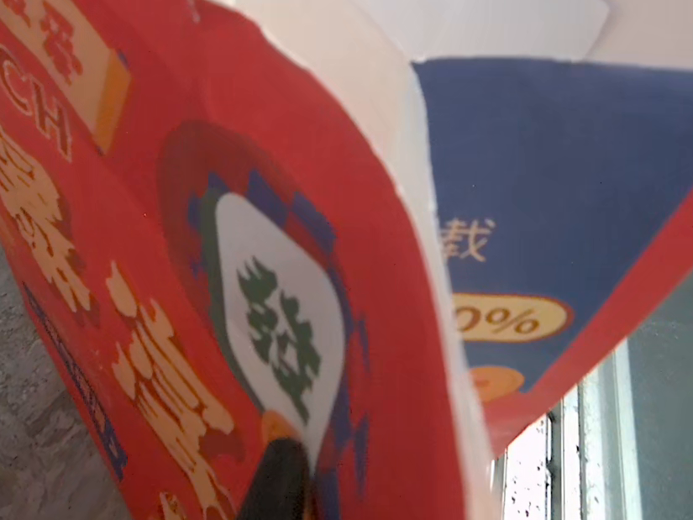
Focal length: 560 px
closest between pixel (118, 497) and pixel (600, 382): Pixel (118, 497).
camera depth of pixel (291, 458): 9.2 cm.
shallower of pixel (131, 296) and pixel (624, 501): Pixel (131, 296).
pixel (238, 335) z-depth: 10.2 cm.
camera-to-pixel (35, 216) distance: 15.8 cm.
